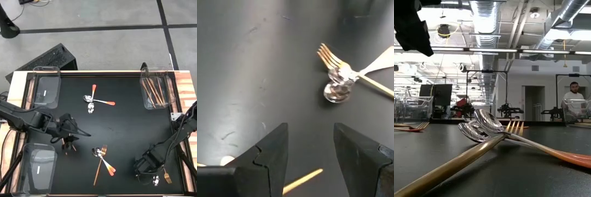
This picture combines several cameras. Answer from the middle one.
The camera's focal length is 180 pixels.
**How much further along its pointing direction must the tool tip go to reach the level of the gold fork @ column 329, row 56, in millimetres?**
192 millimetres

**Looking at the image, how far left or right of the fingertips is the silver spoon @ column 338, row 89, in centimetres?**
right 4.8 centimetres

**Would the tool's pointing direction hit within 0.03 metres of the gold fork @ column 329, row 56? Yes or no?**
no

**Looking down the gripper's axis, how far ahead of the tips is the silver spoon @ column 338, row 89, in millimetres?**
138 millimetres

